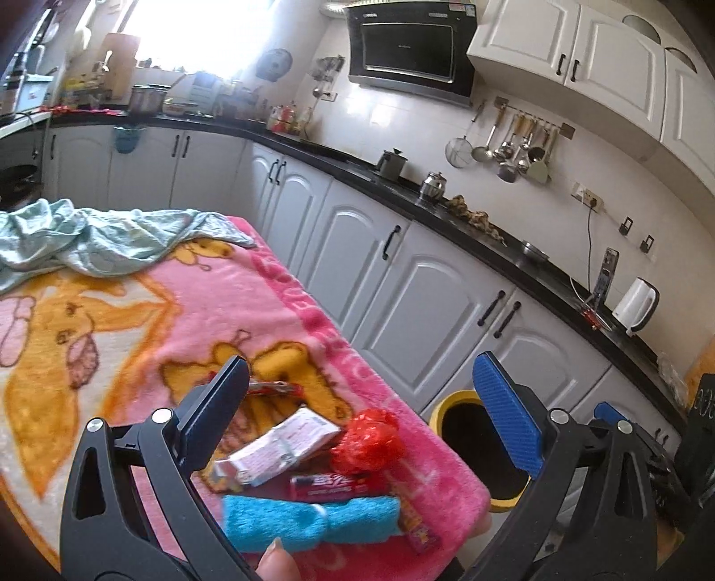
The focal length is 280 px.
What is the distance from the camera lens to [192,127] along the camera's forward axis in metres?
1.13

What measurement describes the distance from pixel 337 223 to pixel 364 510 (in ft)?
3.27

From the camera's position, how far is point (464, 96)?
3.472ft

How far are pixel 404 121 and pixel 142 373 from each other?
164.5 cm

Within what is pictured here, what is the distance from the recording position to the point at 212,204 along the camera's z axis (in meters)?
1.52

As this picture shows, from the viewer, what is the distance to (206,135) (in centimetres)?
122.7

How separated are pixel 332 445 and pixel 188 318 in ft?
0.82

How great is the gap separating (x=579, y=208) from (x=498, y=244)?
19.55 inches

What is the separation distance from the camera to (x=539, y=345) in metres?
0.65

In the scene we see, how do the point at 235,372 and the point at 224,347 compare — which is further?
the point at 224,347

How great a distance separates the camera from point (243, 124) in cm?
154.0

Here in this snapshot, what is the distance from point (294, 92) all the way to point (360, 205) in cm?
167.0

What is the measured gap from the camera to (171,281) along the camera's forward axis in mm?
364

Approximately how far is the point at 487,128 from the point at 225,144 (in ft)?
4.77

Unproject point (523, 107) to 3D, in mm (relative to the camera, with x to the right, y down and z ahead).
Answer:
(820, -876, 966)

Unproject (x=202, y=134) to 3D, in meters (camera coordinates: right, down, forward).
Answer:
(-0.878, -0.848, 1.202)

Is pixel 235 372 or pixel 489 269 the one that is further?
pixel 489 269

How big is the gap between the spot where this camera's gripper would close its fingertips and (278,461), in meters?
0.15

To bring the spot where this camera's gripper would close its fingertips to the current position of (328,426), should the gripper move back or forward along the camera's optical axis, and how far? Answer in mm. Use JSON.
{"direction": "forward", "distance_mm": 113}

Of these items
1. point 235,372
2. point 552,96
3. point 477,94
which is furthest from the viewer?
point 477,94

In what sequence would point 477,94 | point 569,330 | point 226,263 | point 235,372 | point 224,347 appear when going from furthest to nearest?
point 477,94 → point 569,330 → point 226,263 → point 224,347 → point 235,372

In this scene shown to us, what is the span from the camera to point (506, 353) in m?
0.72

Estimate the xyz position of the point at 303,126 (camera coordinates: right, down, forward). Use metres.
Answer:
(-0.399, -1.167, 1.765)

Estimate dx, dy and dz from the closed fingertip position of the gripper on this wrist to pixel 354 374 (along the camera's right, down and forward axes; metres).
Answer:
(-0.005, 0.091, 0.242)

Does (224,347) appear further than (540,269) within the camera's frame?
No

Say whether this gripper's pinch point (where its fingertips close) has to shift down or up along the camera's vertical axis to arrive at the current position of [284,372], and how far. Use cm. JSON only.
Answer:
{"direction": "down", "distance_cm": 7.5}

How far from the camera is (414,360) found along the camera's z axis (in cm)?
92.5
